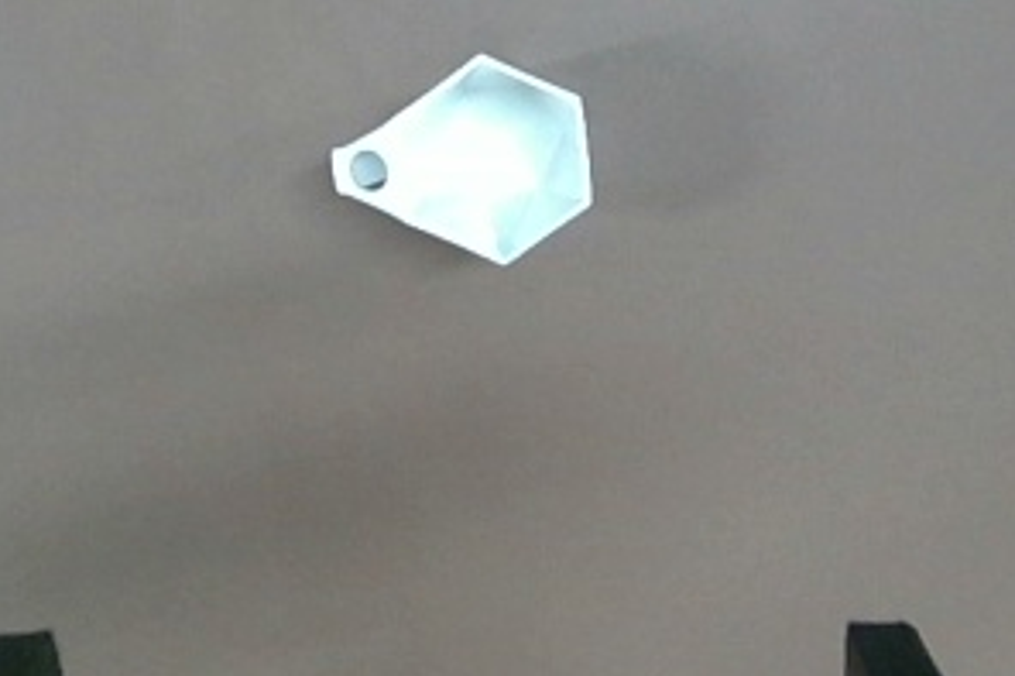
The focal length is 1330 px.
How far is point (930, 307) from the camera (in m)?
0.649
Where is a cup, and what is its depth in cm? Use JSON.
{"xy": [488, 162], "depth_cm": 58.1}
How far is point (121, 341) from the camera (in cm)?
66.1
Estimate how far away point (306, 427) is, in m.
0.665
